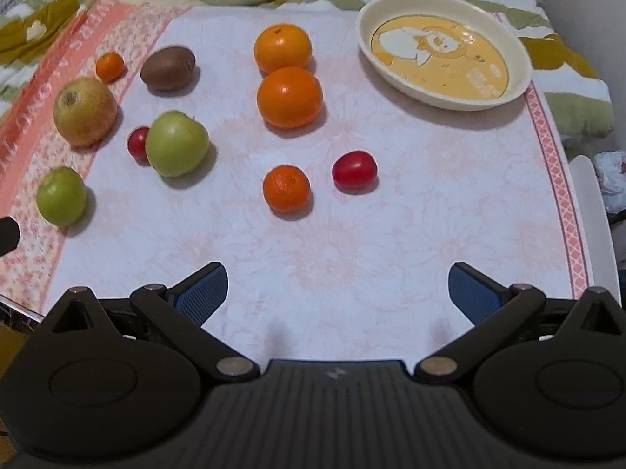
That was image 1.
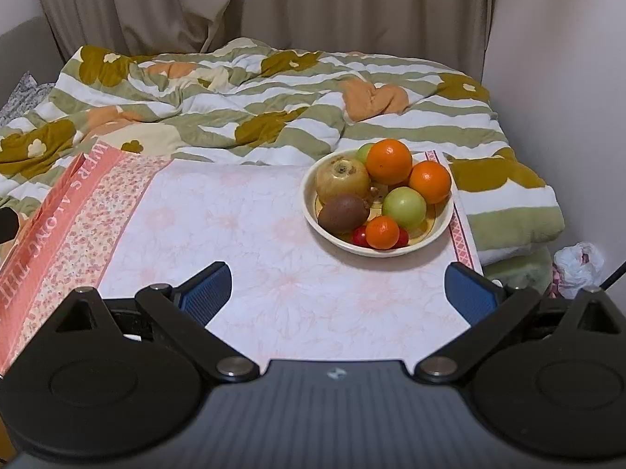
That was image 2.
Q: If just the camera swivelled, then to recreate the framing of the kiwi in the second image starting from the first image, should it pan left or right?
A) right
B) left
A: B
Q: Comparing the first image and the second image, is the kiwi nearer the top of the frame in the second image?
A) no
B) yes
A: A
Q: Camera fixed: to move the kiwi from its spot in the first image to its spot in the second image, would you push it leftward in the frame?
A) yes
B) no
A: B
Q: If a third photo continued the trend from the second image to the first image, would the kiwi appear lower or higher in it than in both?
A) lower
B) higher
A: B
